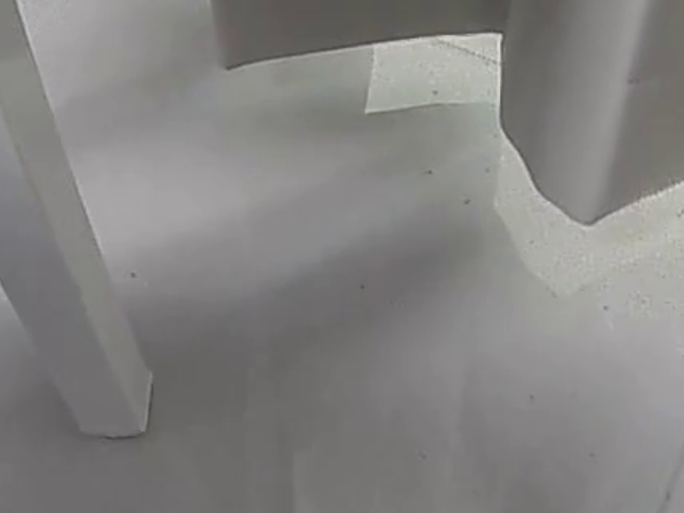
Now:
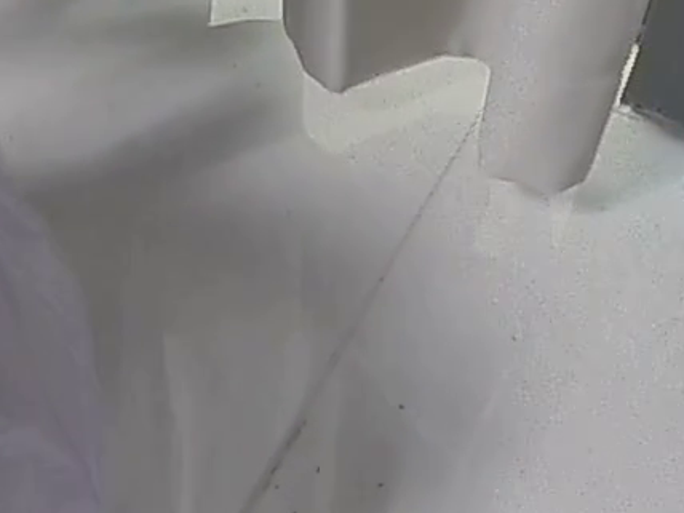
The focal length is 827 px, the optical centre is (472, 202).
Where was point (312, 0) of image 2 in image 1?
[562, 95]
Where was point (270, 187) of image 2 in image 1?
[498, 346]
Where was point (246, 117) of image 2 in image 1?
[455, 246]
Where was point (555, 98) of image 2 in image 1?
out of view
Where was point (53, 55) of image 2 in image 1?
[185, 150]
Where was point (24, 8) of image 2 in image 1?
[140, 86]
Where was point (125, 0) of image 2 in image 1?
[279, 79]
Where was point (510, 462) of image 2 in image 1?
out of view
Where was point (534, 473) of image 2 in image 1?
out of view
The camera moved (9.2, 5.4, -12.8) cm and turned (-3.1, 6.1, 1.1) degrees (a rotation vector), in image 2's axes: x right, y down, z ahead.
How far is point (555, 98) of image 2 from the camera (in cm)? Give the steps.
Same point in image 1: out of view, so can't triangulate
Depth by eye ≈ 40.3 cm
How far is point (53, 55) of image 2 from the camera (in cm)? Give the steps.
Same point in image 1: (185, 150)
Lens distortion: too large to triangulate
Depth by eye ≈ 50.6 cm
